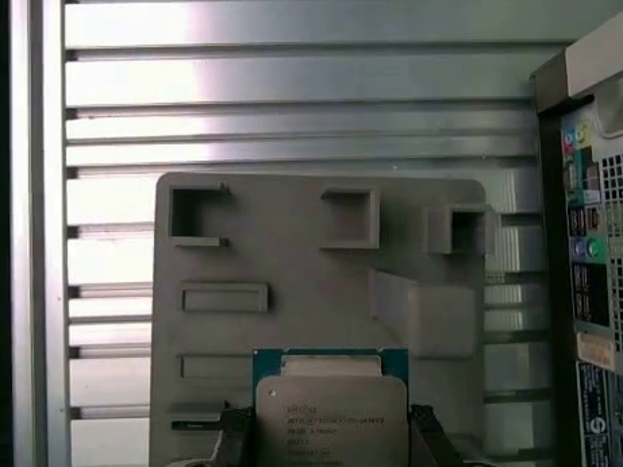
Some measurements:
<question>Range to the cpu near (330, 450)?</question>
<answer>Estimated at 15.0 cm.</answer>
<question>Work out whether point (281, 416) or the block near (314, 257) is the more distant one.</question>
<answer>The block near (314, 257), by depth.</answer>
<question>distance camera point (552, 269)</question>
<answer>Maybe 35.1 cm.</answer>
<question>What's the z-distance of point (147, 204) from the camera?</question>
<answer>Approximately 35.4 cm.</answer>
<question>Please give distance of the cpu near (330, 450) from point (281, 416).</question>
<answer>Around 1.6 cm, point to point.</answer>
<question>What is the direct line distance between the block near (314, 257) and point (43, 386)?</question>
<answer>roughly 19.9 cm</answer>
<question>Along the viewing direction, how far away is point (43, 386)?</question>
<answer>Somewhere near 35.2 cm.</answer>
